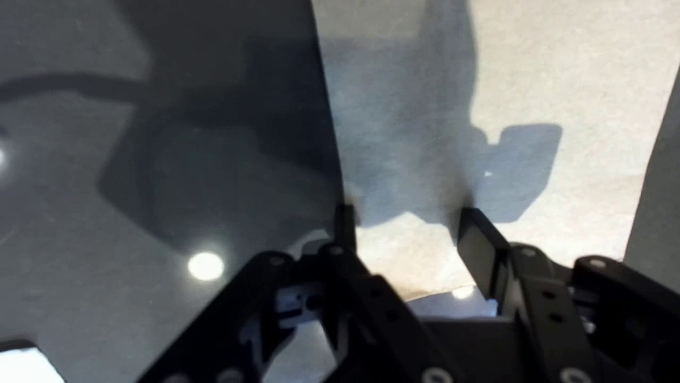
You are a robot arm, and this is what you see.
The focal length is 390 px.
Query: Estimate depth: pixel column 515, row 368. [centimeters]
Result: 8.2 centimeters
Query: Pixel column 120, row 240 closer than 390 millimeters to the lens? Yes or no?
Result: yes
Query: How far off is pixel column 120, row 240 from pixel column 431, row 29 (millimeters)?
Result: 150 millimeters
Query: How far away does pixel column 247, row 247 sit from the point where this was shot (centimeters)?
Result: 17.3 centimeters
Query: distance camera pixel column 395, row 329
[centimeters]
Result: 8.3 centimeters
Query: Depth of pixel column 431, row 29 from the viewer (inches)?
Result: 5.4 inches
